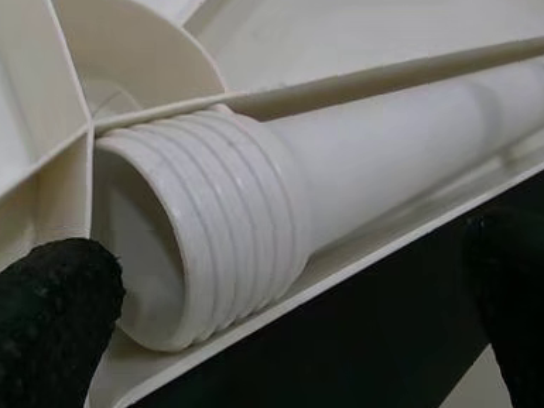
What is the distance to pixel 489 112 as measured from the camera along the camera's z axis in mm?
179

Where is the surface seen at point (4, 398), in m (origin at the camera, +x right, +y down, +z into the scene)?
(-0.029, 0.021, 0.061)

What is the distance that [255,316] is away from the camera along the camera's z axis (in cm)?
12.4

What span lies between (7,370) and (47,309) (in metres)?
0.012

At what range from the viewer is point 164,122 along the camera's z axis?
4.47 inches

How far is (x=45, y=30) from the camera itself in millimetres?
106

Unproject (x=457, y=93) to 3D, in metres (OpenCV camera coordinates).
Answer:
(0.055, -0.033, 0.171)

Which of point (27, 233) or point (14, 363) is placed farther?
point (27, 233)

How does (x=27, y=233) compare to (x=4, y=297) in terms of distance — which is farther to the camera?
(x=27, y=233)

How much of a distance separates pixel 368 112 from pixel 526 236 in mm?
66

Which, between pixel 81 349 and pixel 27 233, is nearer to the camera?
pixel 81 349

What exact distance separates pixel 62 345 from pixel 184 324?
0.111 ft

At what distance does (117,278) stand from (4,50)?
5.8 cm

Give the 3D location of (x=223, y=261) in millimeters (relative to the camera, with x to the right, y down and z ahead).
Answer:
(-9, 11, 104)

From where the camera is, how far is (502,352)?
0.089 meters

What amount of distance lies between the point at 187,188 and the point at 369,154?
2.19 inches

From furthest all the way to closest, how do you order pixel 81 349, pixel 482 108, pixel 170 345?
pixel 482 108
pixel 170 345
pixel 81 349

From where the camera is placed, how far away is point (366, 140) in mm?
140

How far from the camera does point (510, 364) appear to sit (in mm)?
88

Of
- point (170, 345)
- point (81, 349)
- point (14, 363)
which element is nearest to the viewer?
point (14, 363)

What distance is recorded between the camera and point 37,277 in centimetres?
7.7

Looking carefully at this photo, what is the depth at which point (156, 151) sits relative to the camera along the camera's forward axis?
0.337 feet
